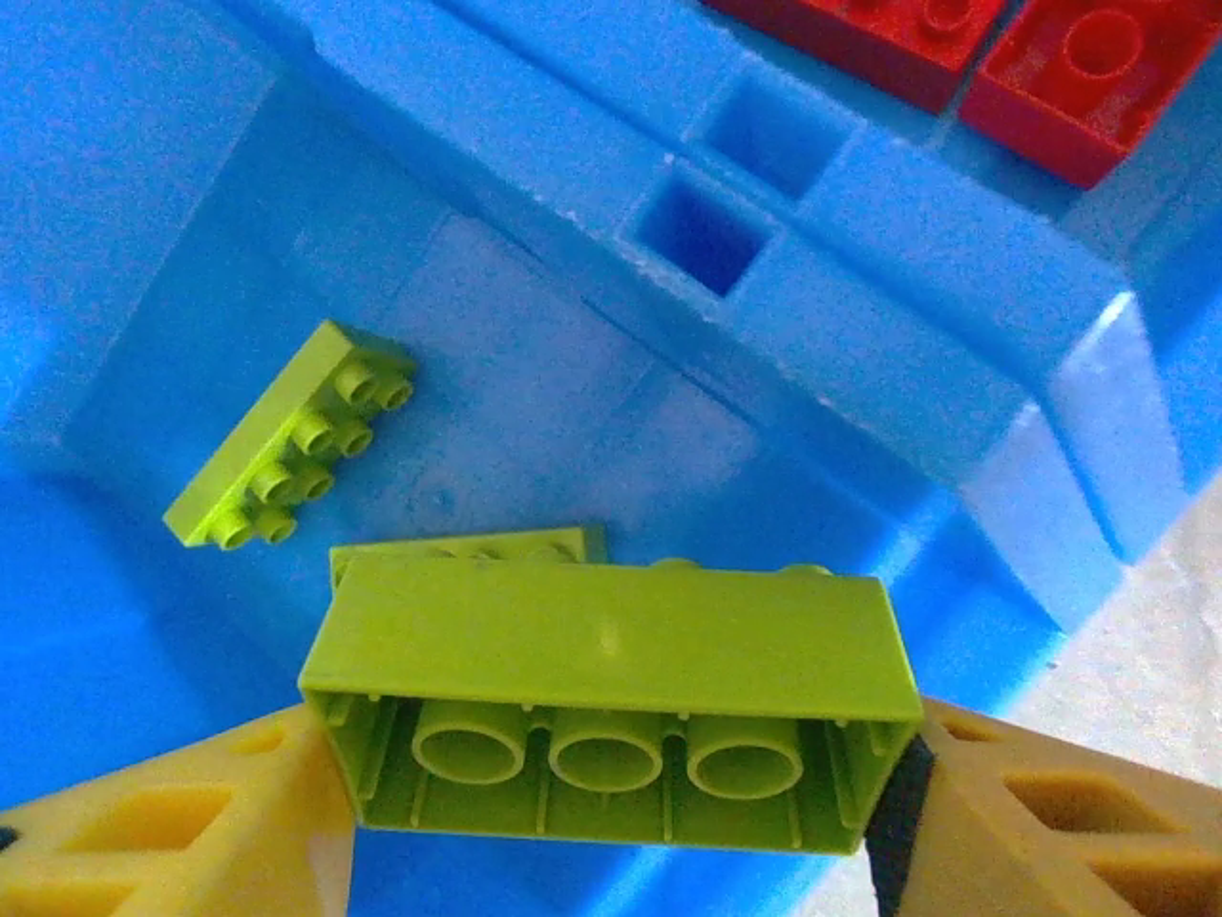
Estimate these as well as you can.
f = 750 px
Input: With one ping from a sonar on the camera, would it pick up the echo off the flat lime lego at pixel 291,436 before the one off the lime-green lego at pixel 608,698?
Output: no
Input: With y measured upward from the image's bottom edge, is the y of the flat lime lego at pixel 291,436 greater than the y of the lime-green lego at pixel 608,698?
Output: yes
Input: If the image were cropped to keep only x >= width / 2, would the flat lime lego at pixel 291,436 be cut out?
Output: yes
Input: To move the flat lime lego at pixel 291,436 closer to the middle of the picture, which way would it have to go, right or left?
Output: right
